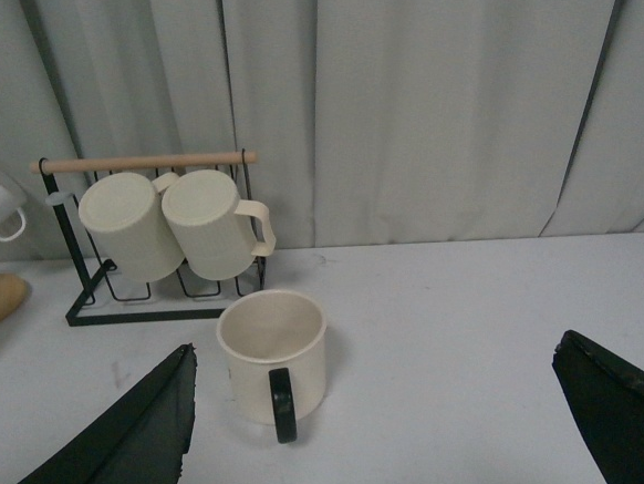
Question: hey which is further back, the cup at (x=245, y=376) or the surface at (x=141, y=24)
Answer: the surface at (x=141, y=24)

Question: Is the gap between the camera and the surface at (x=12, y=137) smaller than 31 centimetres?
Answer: no

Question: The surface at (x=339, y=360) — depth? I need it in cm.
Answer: about 45.2 centimetres

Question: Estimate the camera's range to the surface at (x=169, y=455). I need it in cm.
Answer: about 8.4 centimetres

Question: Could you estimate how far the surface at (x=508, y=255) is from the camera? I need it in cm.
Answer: about 62.0 centimetres

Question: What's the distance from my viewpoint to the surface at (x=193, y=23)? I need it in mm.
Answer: about 453 millimetres

